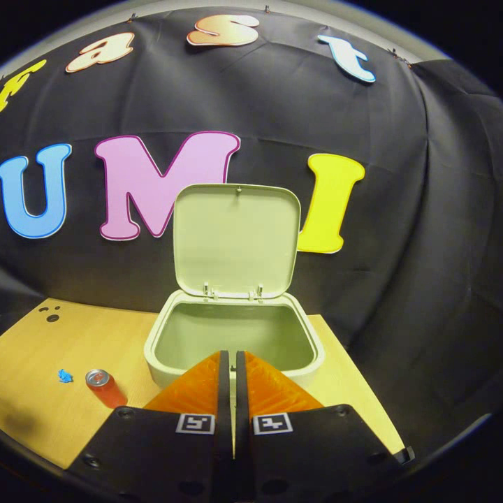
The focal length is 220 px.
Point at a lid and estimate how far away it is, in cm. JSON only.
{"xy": [235, 217], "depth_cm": 30.7}
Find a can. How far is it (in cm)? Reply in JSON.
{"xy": [98, 379], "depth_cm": 31.0}
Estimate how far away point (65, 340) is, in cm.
51.2
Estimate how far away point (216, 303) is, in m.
0.339
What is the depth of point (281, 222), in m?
0.308
